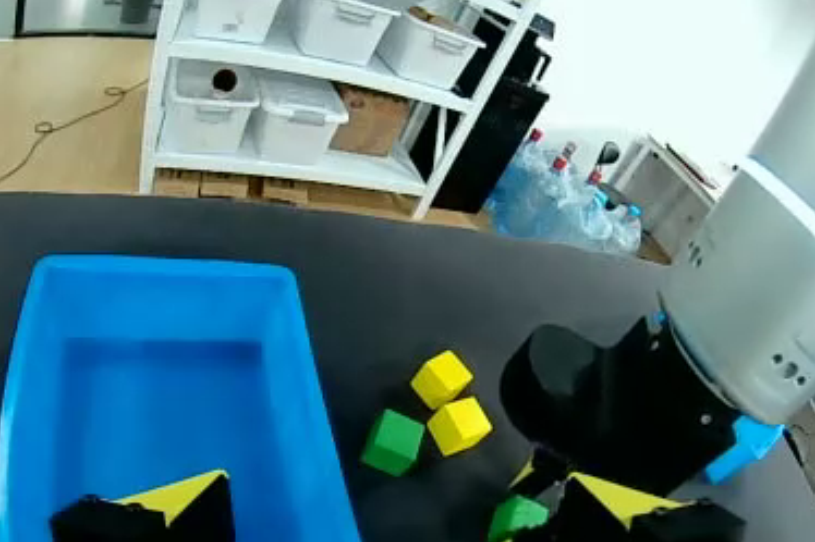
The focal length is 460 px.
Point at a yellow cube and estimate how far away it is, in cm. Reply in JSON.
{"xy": [445, 377], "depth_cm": 34.4}
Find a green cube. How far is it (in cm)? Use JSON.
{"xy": [397, 438], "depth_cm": 29.2}
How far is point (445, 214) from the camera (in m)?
2.002
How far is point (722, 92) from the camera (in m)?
2.387
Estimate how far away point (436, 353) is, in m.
0.397
